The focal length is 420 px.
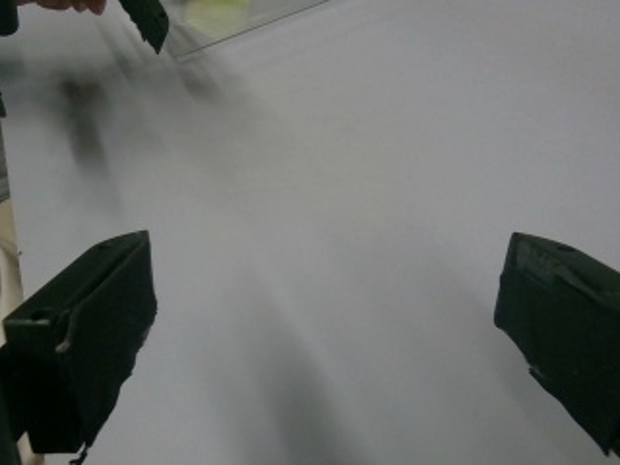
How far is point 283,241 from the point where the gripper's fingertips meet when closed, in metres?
0.100

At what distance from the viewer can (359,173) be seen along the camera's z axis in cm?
23.6

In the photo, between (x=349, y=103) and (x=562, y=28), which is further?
(x=562, y=28)

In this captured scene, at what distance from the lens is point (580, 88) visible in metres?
0.264

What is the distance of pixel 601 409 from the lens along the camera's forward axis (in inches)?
2.81

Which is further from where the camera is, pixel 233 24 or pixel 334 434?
pixel 233 24

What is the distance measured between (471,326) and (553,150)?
4.70 inches

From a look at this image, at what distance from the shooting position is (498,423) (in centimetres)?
15.2

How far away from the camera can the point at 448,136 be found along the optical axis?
0.248 meters

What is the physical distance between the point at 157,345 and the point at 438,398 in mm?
118

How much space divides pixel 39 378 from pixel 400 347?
138 millimetres

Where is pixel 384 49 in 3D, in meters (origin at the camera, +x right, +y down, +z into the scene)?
(0.055, -0.135, 0.314)

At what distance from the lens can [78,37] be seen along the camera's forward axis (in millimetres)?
388

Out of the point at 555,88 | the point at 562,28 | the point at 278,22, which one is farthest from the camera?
the point at 278,22

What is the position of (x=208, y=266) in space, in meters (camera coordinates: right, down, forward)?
(-0.051, 0.017, 0.207)

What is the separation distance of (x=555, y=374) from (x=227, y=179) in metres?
0.197

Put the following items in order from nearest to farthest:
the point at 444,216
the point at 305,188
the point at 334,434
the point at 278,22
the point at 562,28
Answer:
1. the point at 334,434
2. the point at 444,216
3. the point at 305,188
4. the point at 562,28
5. the point at 278,22

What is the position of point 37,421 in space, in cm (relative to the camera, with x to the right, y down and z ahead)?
(-4.3, 3.0, 6.3)

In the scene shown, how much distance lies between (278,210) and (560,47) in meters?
0.227

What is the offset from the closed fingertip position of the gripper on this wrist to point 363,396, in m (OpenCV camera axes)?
(0.019, 0.056, 0.049)

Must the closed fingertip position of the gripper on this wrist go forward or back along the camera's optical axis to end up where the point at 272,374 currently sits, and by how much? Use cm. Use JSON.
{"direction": "forward", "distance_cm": 5.8}

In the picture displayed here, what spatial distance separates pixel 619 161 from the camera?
22.4 centimetres

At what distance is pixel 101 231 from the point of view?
0.229m

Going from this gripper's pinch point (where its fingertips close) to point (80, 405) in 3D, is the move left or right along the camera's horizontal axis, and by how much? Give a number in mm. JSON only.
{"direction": "left", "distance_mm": 37}

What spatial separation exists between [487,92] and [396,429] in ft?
0.698

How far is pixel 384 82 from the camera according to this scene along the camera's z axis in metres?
0.287

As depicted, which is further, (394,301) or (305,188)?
(305,188)
